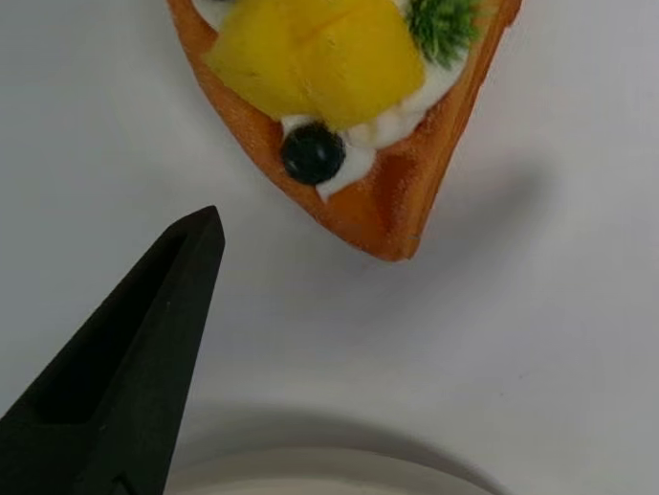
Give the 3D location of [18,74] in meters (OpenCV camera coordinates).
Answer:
(-0.086, -0.048, 0.186)

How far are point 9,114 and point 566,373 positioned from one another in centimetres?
18.1

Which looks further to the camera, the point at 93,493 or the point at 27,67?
the point at 27,67

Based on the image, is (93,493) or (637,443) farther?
(637,443)

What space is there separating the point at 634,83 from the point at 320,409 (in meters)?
0.14

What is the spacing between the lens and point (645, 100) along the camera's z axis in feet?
0.50

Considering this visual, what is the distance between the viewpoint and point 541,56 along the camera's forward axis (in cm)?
15.6

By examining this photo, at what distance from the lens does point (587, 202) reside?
165 mm

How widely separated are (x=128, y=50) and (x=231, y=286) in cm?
7.2

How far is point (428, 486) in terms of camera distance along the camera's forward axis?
17.0 cm

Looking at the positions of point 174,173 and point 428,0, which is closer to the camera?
point 428,0

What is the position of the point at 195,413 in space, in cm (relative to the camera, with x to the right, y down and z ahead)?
(-4.3, 5.5, 21.0)

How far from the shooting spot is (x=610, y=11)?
149mm

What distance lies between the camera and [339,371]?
19.5cm

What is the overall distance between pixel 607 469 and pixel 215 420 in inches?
5.11

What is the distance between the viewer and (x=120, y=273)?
0.20 meters

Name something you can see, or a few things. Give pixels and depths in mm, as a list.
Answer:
- bread (344, 56): 111 mm

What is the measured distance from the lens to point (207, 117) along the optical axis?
0.18 metres
